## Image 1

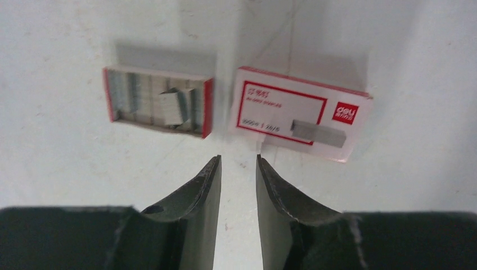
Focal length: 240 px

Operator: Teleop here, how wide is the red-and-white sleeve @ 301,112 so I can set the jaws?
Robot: Just about 3.7 cm.
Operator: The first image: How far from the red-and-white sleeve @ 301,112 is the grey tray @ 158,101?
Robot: About 8.7 cm, straight-line.
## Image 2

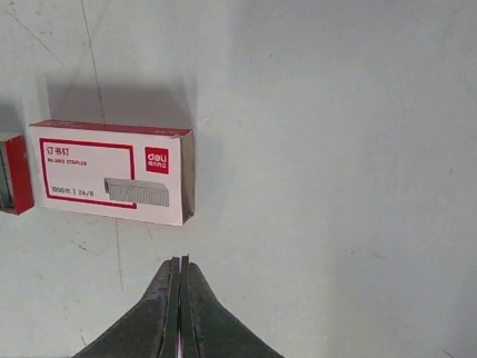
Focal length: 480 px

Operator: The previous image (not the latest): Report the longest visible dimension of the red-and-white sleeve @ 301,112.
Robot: Estimated 6.7 cm.
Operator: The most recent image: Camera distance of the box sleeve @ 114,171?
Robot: It's roughly 19.3 cm from the lens.
